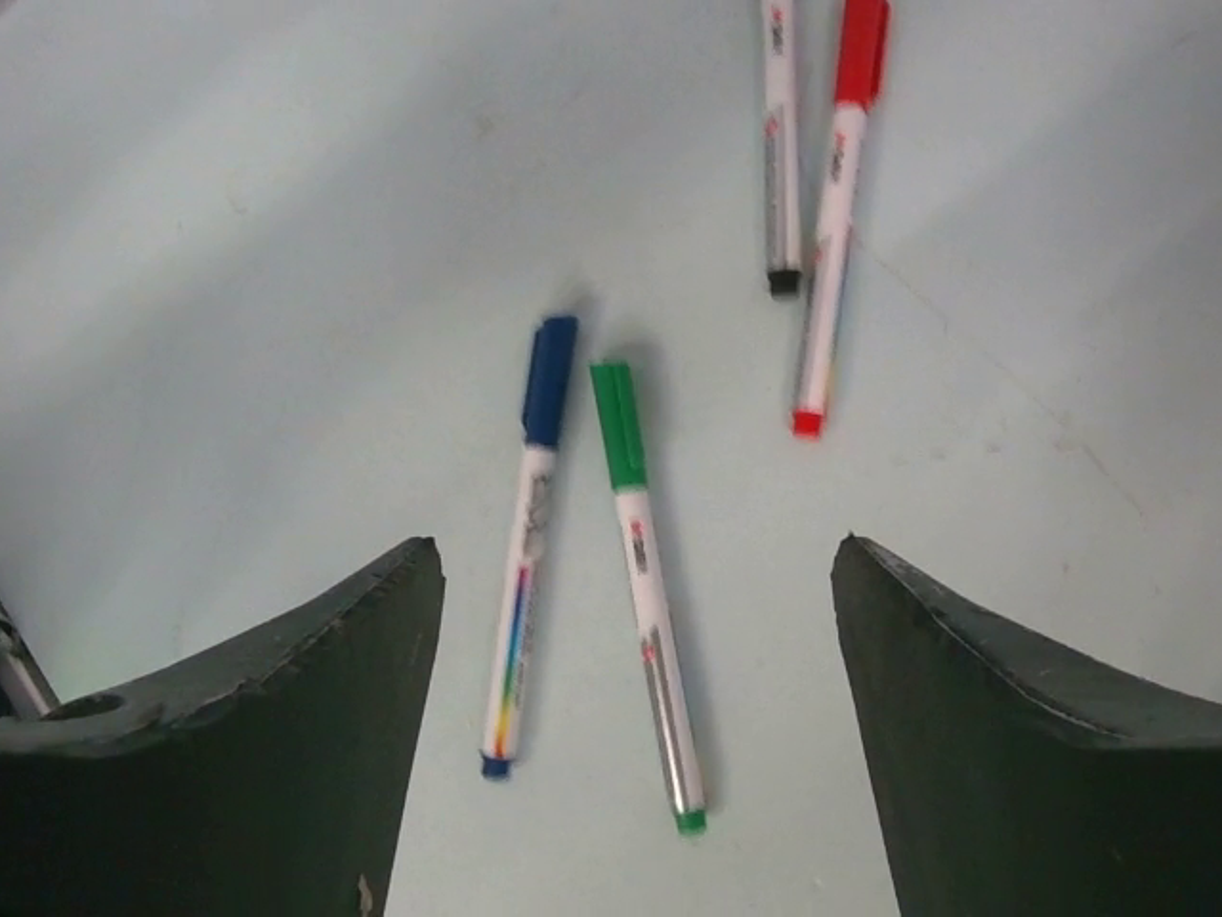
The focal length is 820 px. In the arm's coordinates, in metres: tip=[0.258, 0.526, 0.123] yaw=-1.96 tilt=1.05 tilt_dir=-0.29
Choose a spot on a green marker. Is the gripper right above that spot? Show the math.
Green marker: pixel (642, 574)
Going straight down, the gripper lands at: (699, 571)
Gap right in the image ≈ -0.016 m
Gap up in the image ≈ 0.000 m
Image right, in the arm's axes = (cos(yaw), sin(yaw)) = (cos(-1.96), sin(-1.96)) = (-0.379, -0.925)
Image up, in the arm's axes = (-sin(yaw), cos(yaw)) = (0.925, -0.379)
Move = gap right × image right + gap up × image up = -0.016 × (-0.379, -0.925) + 0.000 × (0.925, -0.379) = (0.006, 0.015) m
Target = tip + move = (0.258, 0.526) + (0.006, 0.015) = (0.264, 0.541) m
Length of the move = √(0.006² + 0.015²) = 0.016 m
Lined up (within 0.02 m)? 0.016 < 0.02, so yes
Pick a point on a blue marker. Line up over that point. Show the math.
Blue marker: pixel (526, 518)
Going straight down, the gripper lands at: (699, 571)
Gap right in the image ≈ -0.051 m
Gap up in the image ≈ 0.016 m
Image right, in the arm's axes = (cos(yaw), sin(yaw)) = (cos(-1.96), sin(-1.96)) = (-0.379, -0.925)
Image up, in the arm's axes = (-sin(yaw), cos(yaw)) = (0.925, -0.379)
Move = gap right × image right + gap up × image up = -0.051 × (-0.379, -0.925) + 0.016 × (0.925, -0.379) = (0.034, 0.041) m
Target = tip + move = (0.258, 0.526) + (0.034, 0.041) = (0.292, 0.567) m
Length of the move = √(0.034² + 0.041²) = 0.053 m
Lined up already (within 0.02 m)? 0.053 ≥ 0.02, so no
